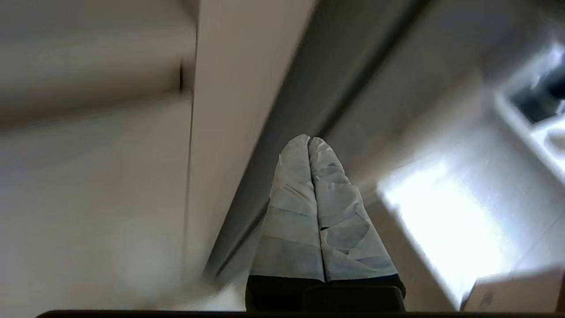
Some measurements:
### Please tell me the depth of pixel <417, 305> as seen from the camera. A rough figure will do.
Roughly 123 cm from the viewpoint.

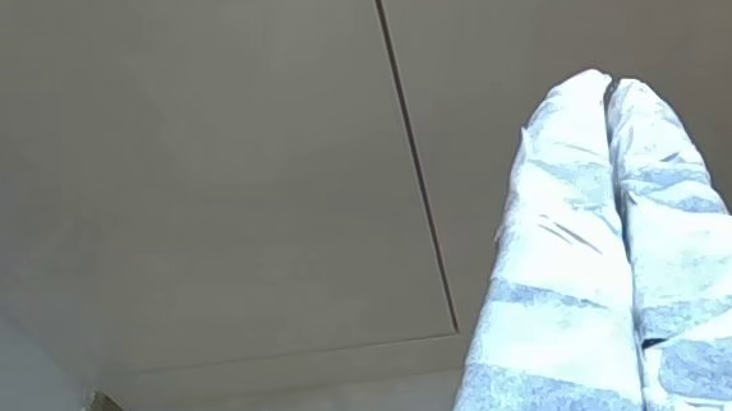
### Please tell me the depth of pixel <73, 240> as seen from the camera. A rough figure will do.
Roughly 100 cm from the viewpoint.

